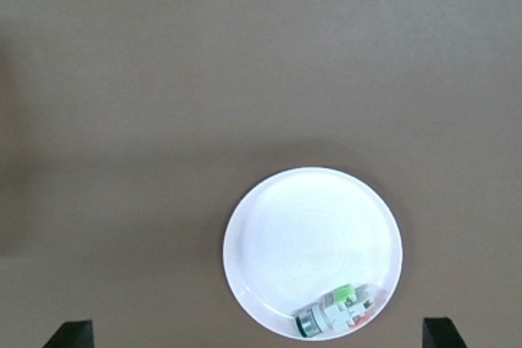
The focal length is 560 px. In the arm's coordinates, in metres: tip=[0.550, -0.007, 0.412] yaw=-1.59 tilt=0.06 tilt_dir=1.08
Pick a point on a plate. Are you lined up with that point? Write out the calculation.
Plate: at (312, 232)
Going straight down, the gripper lands at: (304, 149)
Error right in the picture ≈ 0.009 m
Error up in the picture ≈ -0.088 m
Picture right, in the arm's axes = (cos(yaw), sin(yaw)) = (cos(-1.59), sin(-1.59)) = (-0.019, -1.000)
Picture up, in the arm's axes = (-sin(yaw), cos(yaw)) = (1.000, -0.019)
Move = error right × picture right + error up × picture up = 0.009 × (-0.019, -1.000) + (-0.088) × (1.000, -0.019) = (-0.088, -0.007) m
New position = tip + move = (0.550, -0.007) + (-0.088, -0.007) = (0.462, -0.014) m
Distance to move = √((-0.088)² + (-0.007)²) = 0.088 m
Lined up (within 0.02 m)? 0.088 ≥ 0.02, so no
